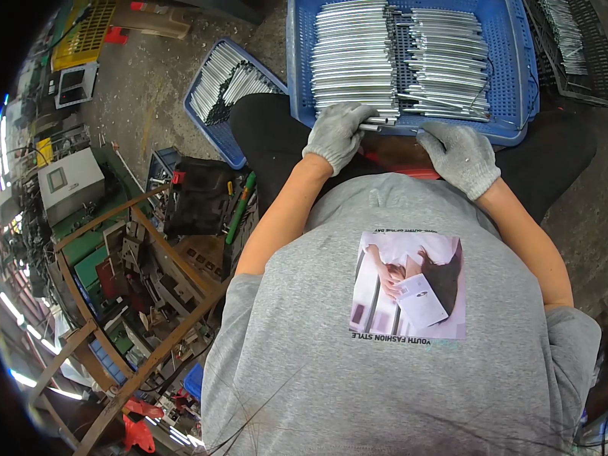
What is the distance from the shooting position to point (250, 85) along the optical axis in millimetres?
680

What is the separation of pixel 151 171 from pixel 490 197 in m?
1.405

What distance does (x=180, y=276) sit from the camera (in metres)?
0.726

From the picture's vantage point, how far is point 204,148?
3.307 ft

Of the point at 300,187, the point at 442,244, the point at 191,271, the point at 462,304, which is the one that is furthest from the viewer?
the point at 191,271

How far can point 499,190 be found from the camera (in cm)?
20.3

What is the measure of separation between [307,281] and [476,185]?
0.220m

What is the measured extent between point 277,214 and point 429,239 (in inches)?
8.17

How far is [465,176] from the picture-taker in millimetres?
221

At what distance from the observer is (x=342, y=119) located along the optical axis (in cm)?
30.6

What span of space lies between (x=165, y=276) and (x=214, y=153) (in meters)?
0.598

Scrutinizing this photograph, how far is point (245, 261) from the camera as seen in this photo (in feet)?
1.085

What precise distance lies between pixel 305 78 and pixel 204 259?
2.796 feet

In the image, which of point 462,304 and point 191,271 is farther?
point 191,271

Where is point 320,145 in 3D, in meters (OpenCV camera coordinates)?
(0.021, -0.118, 0.320)

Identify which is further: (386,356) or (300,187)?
(300,187)

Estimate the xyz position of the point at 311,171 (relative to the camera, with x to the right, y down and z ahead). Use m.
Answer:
(0.010, -0.080, 0.328)

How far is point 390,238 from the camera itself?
203 mm

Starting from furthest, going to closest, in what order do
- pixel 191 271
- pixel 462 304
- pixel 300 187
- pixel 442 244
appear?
pixel 191 271
pixel 300 187
pixel 442 244
pixel 462 304

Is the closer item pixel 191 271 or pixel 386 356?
pixel 386 356

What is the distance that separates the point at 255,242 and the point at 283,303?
0.149 metres

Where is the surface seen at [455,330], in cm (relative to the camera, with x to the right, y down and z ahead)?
(11.0, 7.9, 13.6)

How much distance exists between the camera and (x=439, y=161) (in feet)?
0.802
